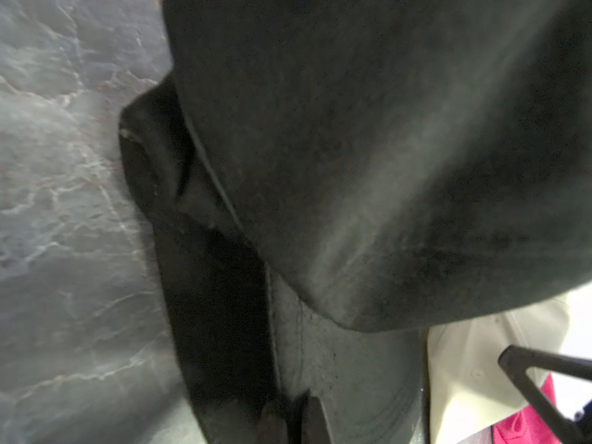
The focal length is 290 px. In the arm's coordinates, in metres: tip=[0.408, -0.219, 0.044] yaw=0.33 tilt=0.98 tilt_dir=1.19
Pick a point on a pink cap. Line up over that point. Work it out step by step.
Pink cap: pixel (526, 443)
Where the gripper would land: (243, 403)
Gap right in the picture ≈ 0.428 m
Gap up in the picture ≈ -0.116 m
Picture right, in the arm's axes = (cos(yaw), sin(yaw)) = (cos(0.33), sin(0.33)) = (0.946, 0.324)
Picture up, in the arm's axes = (-sin(yaw), cos(yaw)) = (-0.324, 0.946)
Move = gap right × picture right + gap up × picture up = 0.428 × (0.946, 0.324) + (-0.116) × (-0.324, 0.946) = (0.442, 0.029) m
New position = tip + move = (0.408, -0.219) + (0.442, 0.029) = (0.850, -0.190) m
Distance to move = √(0.442² + 0.029²) = 0.443 m
Lined up to begin with (within 0.02 m)? 0.443 ≥ 0.02, so no
